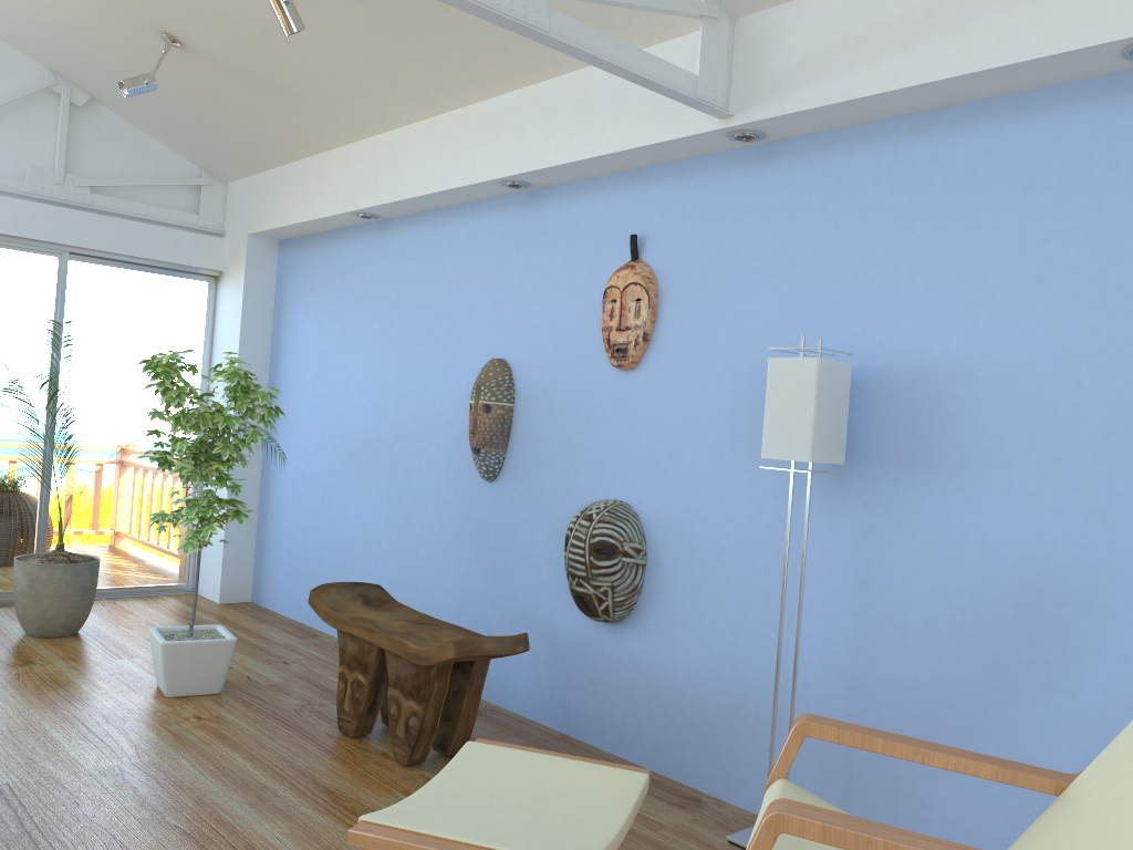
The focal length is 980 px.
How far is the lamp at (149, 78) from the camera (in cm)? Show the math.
Opposite edges: (178, 40), (126, 97)
Physical span ≈ 36.2 cm
Span in pixels = √((178 − 126)² + (97 − 40)²) = 77 px
Distance = focal length × physical span / span in pixels = 980 × 36.2 / 77 = 460.7 cm
